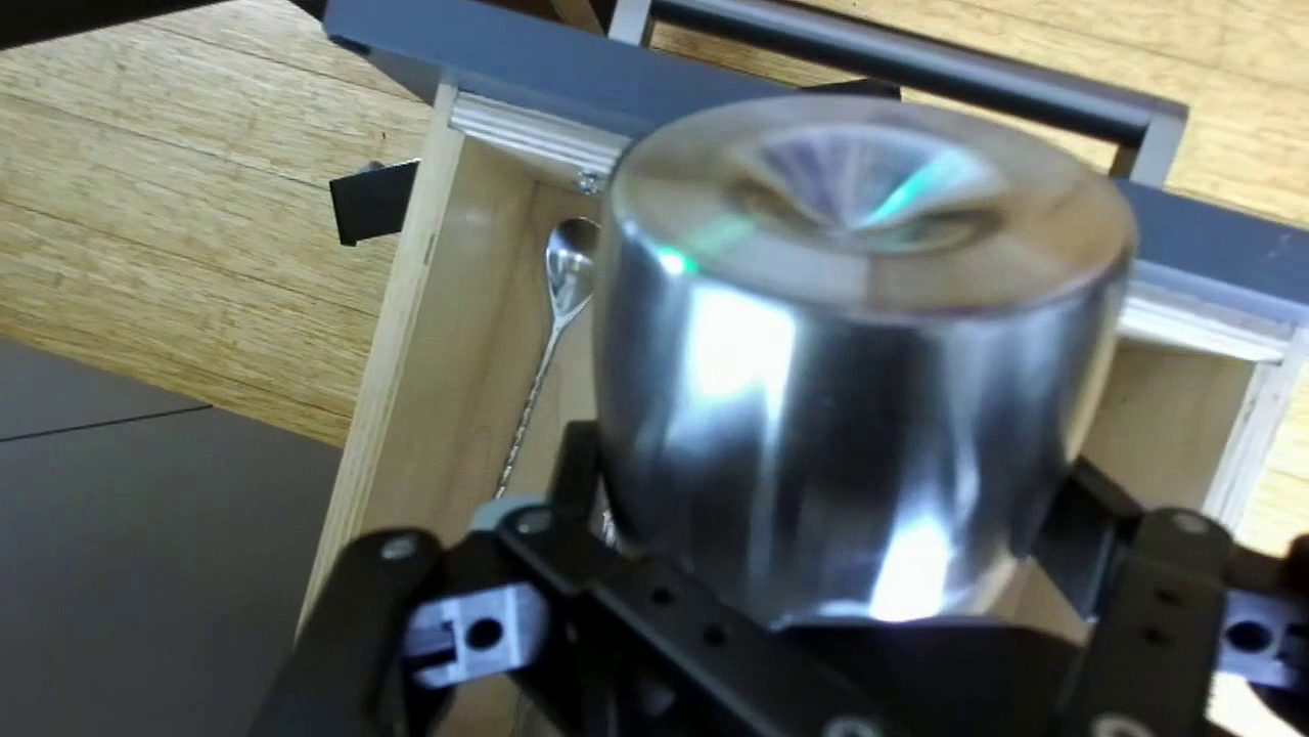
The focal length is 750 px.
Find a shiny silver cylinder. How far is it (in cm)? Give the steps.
Pixel: (865, 252)
Edge pixels: (595, 332), (1096, 397)
Size in pixels = sqrt((1096 - 595)^2 + (397 - 332)^2) = 505 px
Real size: about 8.2 cm
Distance from the camera = focal length * real size / size in pixels = 750 * 8.2 / 505 = 12.2 cm
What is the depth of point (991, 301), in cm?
10.2
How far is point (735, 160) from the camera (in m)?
0.137
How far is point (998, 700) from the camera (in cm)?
8.4
